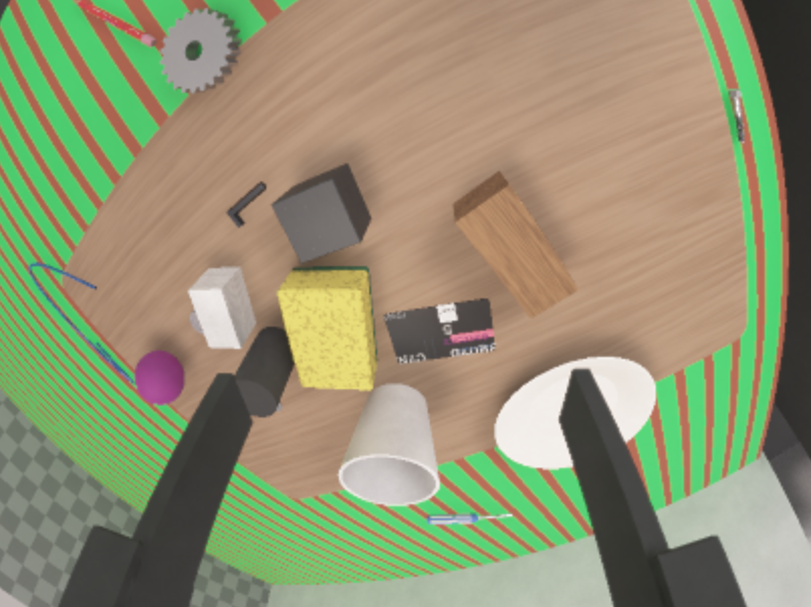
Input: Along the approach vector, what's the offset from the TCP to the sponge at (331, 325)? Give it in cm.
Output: ~14.3 cm.
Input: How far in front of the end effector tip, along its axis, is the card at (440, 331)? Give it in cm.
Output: ~18.0 cm.
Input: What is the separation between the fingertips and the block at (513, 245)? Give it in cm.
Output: ~15.1 cm.
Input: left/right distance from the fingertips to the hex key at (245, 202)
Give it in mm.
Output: Left by 123 mm.
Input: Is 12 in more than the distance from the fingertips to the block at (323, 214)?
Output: Yes.
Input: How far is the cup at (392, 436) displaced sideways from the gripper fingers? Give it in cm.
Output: Left by 1.9 cm.
